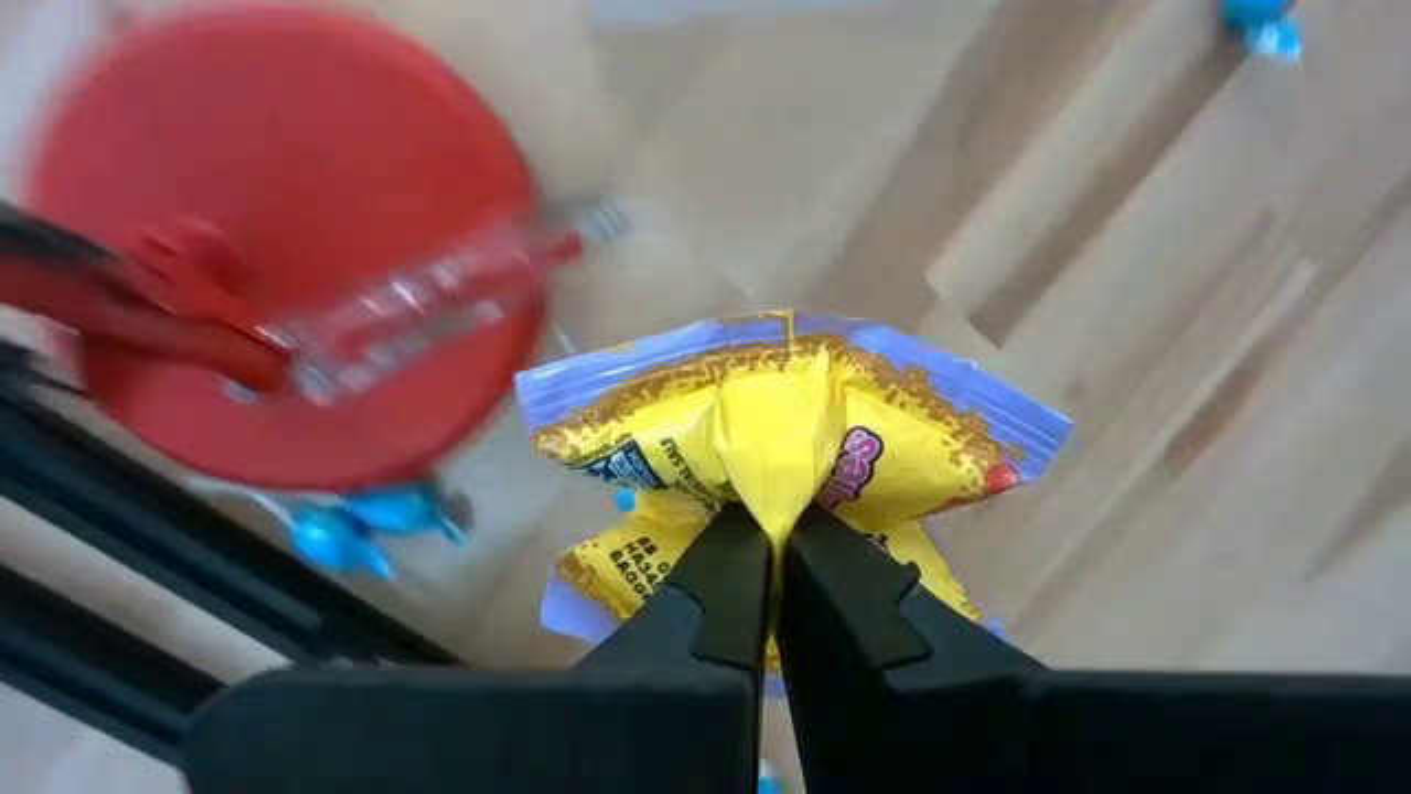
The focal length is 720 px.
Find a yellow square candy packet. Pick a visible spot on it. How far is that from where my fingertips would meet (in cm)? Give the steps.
Where the fingertips would meet: pixel (776, 528), depth ≈ 11.0 cm
Yellow square candy packet: pixel (777, 409), depth ≈ 10.0 cm
Forward = object depth - fingertip depth = 10.0 - 11.0 = -1.0 cm
Right of the fingertips ≈ -0.1 cm
Down from the fingertips ≈ -1.8 cm
Total distance = sqrt(forward^2 + right^2 + down^2) = sqrt((-1.0)^2 + (-0.1)^2 + (-1.8)^2) = 2.1 cm
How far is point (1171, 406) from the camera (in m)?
0.292
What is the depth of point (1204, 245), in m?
0.279
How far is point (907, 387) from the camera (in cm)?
10.7
